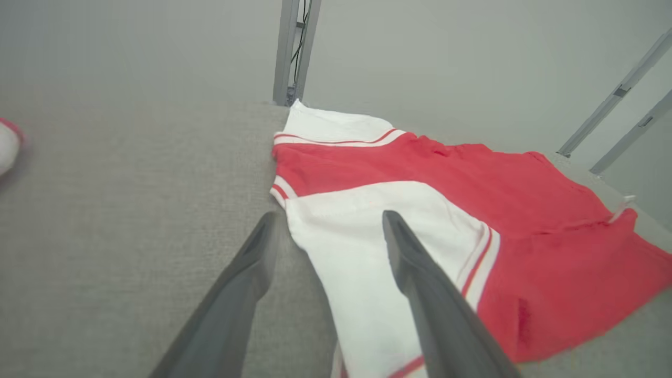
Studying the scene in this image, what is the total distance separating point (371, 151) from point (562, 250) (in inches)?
7.34

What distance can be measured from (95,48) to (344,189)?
23.88 inches

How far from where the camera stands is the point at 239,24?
488 mm

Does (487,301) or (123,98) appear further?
(123,98)

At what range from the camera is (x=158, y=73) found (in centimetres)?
52.1

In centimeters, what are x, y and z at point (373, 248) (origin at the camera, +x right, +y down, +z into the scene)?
(2.4, 3.1, 16.8)

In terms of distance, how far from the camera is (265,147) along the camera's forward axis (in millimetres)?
235

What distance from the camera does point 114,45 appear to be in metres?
0.469

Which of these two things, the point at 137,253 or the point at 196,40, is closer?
the point at 137,253

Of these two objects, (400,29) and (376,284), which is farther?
(400,29)

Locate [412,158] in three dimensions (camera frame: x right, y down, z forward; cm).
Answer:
(8.1, -4.5, 27.2)

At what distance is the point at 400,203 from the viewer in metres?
0.195

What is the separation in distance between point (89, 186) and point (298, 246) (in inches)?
5.45

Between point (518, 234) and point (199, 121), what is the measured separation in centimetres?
30.5

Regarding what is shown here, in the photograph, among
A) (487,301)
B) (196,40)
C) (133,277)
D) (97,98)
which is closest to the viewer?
(133,277)

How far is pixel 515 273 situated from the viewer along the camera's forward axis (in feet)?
0.593

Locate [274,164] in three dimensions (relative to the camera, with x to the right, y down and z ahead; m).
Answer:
(-0.052, -0.031, 0.219)

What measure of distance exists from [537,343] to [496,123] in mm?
802

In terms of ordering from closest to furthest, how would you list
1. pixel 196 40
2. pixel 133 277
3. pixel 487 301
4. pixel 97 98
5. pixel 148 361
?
pixel 148 361
pixel 133 277
pixel 487 301
pixel 97 98
pixel 196 40

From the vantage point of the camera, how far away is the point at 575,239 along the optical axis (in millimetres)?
225

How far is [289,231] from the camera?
0.560 ft

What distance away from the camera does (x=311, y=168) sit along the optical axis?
20.7 centimetres

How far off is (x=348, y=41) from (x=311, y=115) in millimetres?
364
